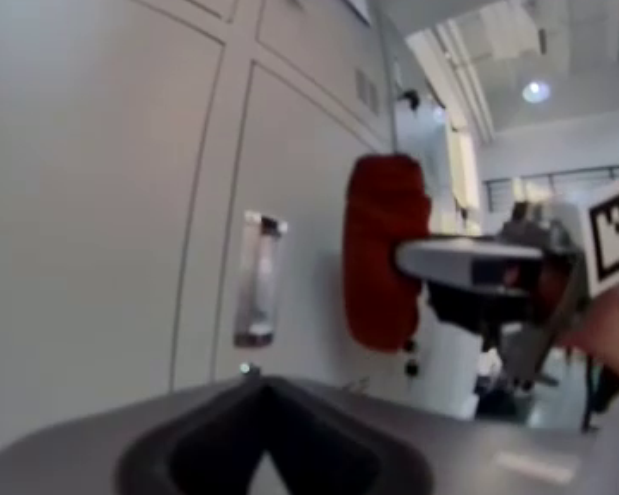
Q: the surface at column 203, row 298 or the surface at column 375, row 146 nearer to camera
Reply in plain English.
A: Comparing how far the surface at column 203, row 298 and the surface at column 375, row 146 are from the camera, the nearer is the surface at column 203, row 298.
Q: What's the depth to the surface at column 69, row 64? Reply in plain English.
A: In this image, the depth of the surface at column 69, row 64 is roughly 0.099 m.
Q: So how much further back is the surface at column 183, row 164 than the surface at column 43, row 274, then? Reply in plain English.
A: Along the depth axis, the surface at column 183, row 164 lies beyond the surface at column 43, row 274 by 0.066 m.
Q: distance between the surface at column 183, row 164 and the surface at column 203, row 298? Reply in plain English.
A: The segment joining the surface at column 183, row 164 and the surface at column 203, row 298 has a length of 0.097 m.
Q: Would the surface at column 102, row 275 be farther from the viewpoint than the surface at column 294, row 148? (yes/no)
A: no
